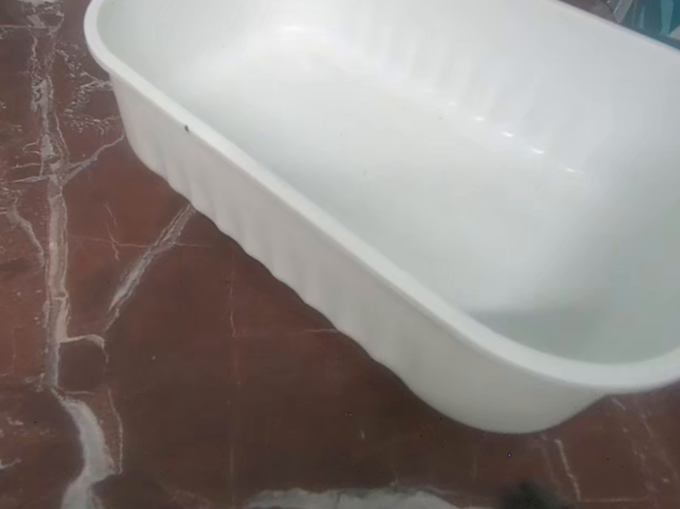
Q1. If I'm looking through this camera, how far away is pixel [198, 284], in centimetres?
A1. roughly 22.1 cm

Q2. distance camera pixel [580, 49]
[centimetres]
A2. roughly 25.5 cm

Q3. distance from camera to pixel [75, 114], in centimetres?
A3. roughly 26.5 cm

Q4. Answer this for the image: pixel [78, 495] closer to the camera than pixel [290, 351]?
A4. yes

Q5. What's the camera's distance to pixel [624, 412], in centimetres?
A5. roughly 22.3 cm

